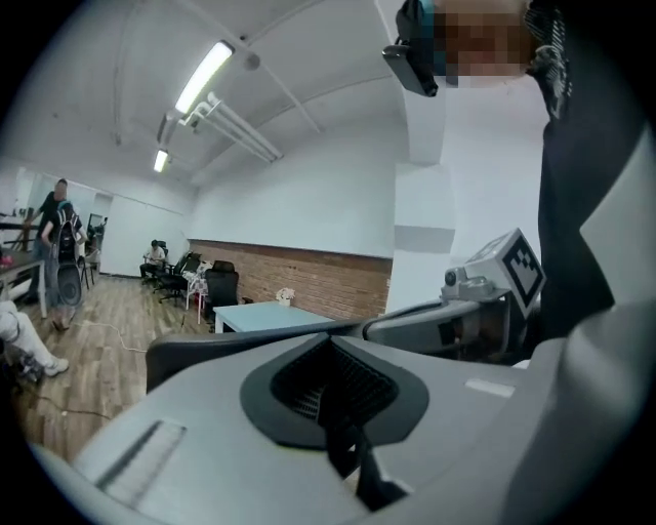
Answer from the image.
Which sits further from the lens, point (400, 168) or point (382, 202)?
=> point (382, 202)
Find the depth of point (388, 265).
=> 4.4 ft
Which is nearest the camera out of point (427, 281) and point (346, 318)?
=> point (427, 281)
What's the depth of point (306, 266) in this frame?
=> 5.7 ft
